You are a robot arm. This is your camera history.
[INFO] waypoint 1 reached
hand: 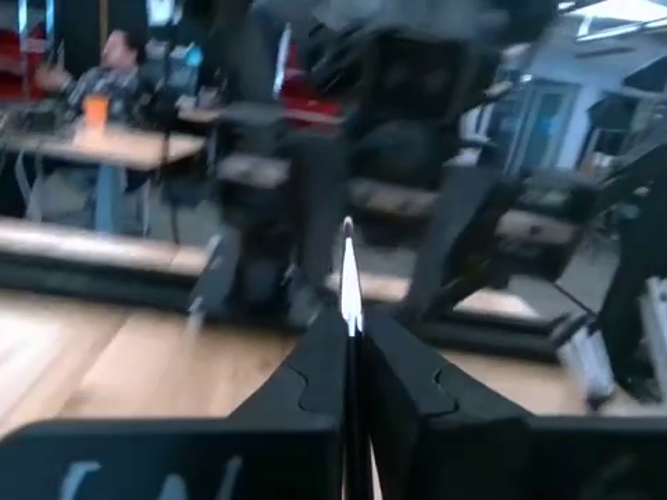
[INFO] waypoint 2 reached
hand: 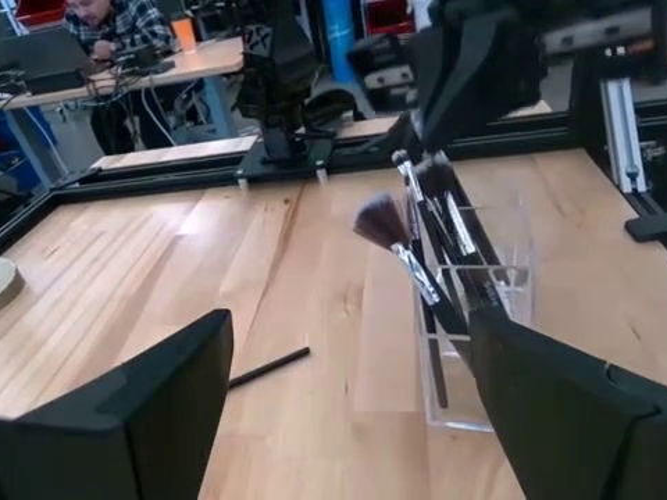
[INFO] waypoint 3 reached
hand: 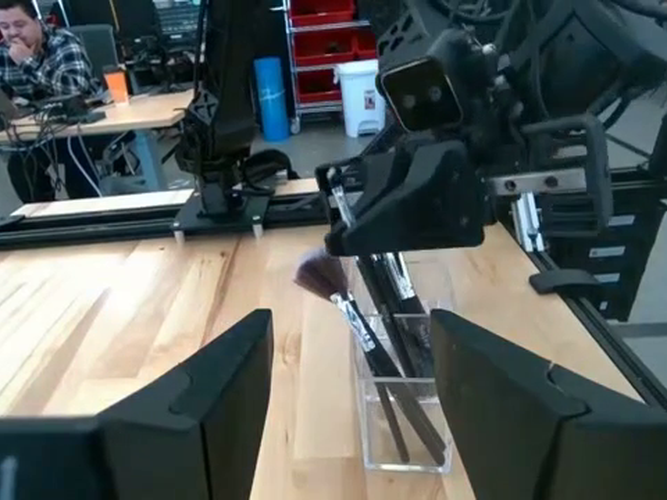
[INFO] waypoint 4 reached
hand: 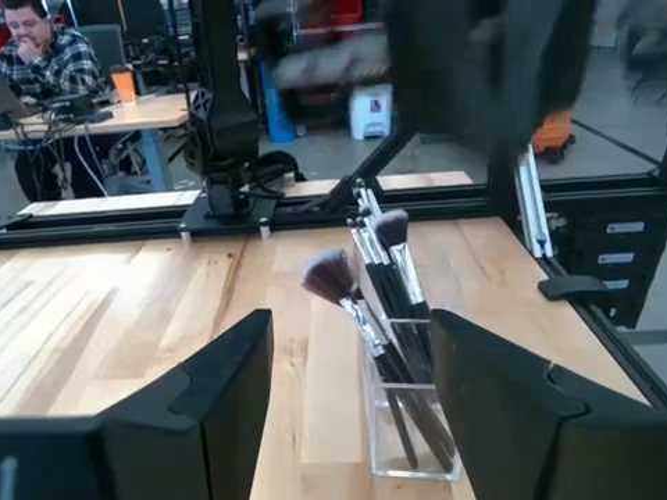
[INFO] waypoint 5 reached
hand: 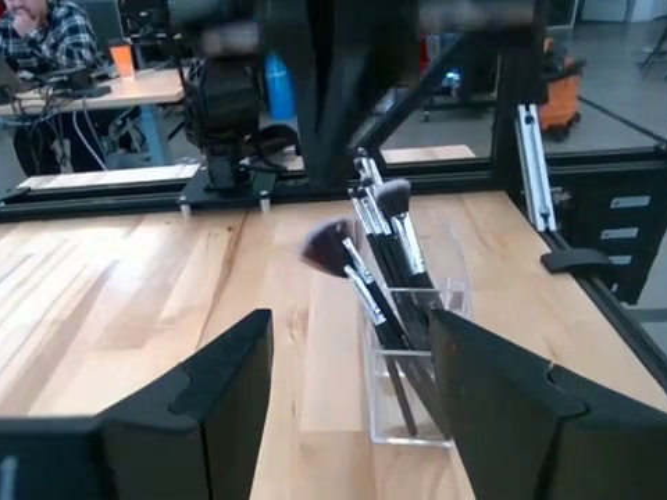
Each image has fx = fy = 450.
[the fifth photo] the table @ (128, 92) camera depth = 172.9 cm
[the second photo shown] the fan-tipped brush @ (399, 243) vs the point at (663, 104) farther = The point at (663, 104)
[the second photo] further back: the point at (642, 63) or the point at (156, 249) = The point at (156, 249)
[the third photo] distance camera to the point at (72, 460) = 3.5 cm
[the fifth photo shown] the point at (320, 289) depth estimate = 42.8 cm
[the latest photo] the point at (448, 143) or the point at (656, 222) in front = The point at (656, 222)
